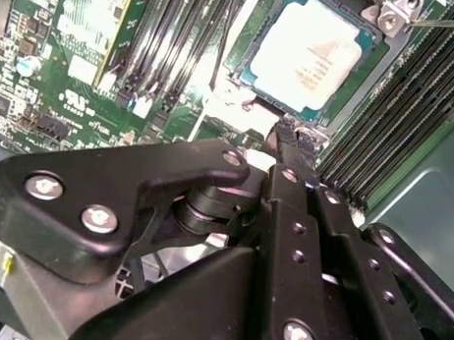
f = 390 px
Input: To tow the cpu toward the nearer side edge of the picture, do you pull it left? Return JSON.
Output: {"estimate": "no"}
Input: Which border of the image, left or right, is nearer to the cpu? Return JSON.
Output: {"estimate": "right"}
